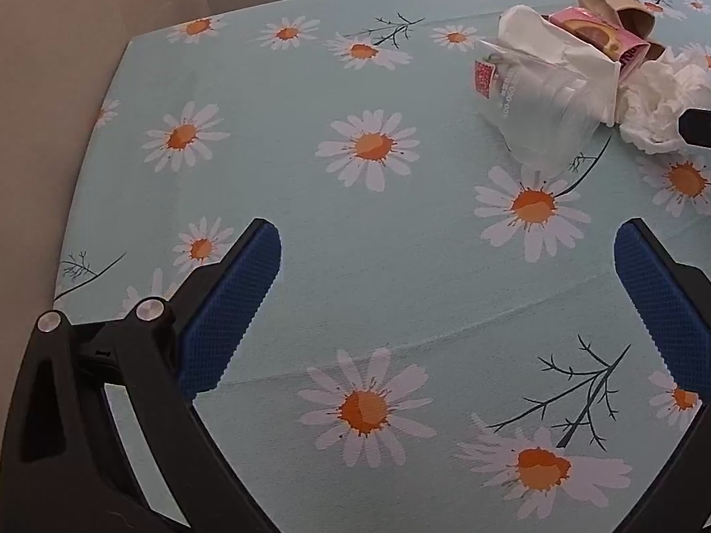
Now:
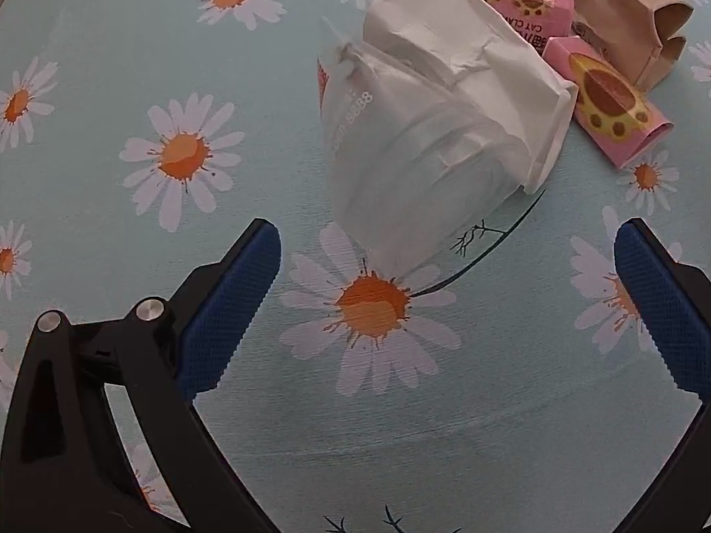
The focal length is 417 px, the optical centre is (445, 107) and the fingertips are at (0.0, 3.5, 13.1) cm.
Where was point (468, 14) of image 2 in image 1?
[549, 35]
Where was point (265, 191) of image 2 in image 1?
[442, 158]
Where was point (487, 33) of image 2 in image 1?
[562, 44]
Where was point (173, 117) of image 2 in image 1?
[354, 125]
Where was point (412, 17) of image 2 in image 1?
[521, 40]
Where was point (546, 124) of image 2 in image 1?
[611, 82]
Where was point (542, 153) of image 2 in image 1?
[612, 98]
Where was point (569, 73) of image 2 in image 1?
[611, 57]
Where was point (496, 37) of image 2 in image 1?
[568, 45]
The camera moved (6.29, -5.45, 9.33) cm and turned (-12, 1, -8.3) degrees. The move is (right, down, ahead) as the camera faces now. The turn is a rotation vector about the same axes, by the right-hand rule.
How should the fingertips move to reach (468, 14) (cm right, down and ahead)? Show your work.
In image 1: (549, 35)
Lens distortion: small
Corrected for the turn = (549, 35) rotated by (12, -1, 8.3) degrees = (563, -42)
Disparity in x = 563 - 468 = 95 px
Pixels from centre = 563 - 445 = 118 px
Depth = (focal length * move right - pixels from centre * move ahead) / disparity = (417 * 6.29 - 118 * 9.33) / 95 = (2622.93 - 1100.94) / 95 = 1521.99 / 95 = 16.0 cm
Right of the camera = (x - centre x) * depth / focal length = (468 - 445) * 16.0 / 417 = 0.9 cm
Down from the camera = (y - centre y) * depth / focal length = (14 - 107) * 16.0 / 417 = -3.6 cm
From the fingertips = (right, down, depth) - fingertips = (0.9, -3.6, 16.0) - (0.0, 3.5, 13.1) = (0.9, -7.1, 2.9) cm
Between the fingers? no
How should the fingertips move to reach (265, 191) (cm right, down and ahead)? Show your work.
In image 1: (442, 158)
Lens distortion: too large to triangulate
Estimated depth ~ 14.6 cm
Right of the camera ~ -6.9 cm
Down from the camera ~ 3.2 cm
From the fingertips = (right, down, depth) - fingertips = (-6.9, 3.2, 14.6) - (0.0, 3.5, 13.1) = (-6.9, -0.3, 1.5) cm
Between the fingers? no
